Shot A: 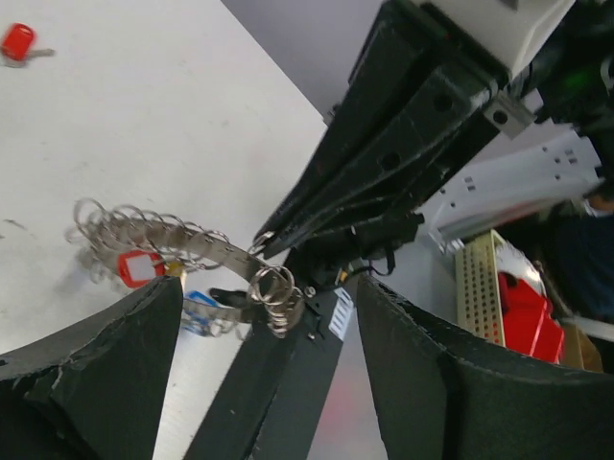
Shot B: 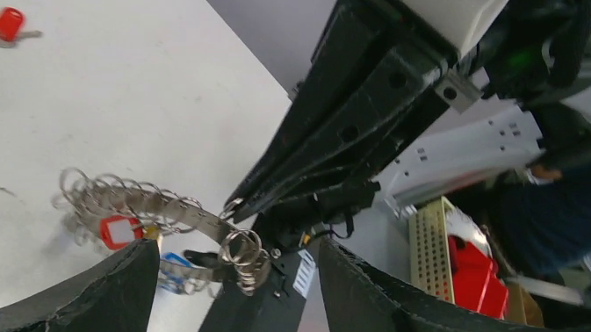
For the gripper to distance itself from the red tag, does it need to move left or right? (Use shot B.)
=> Right
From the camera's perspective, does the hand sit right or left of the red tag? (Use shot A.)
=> Right
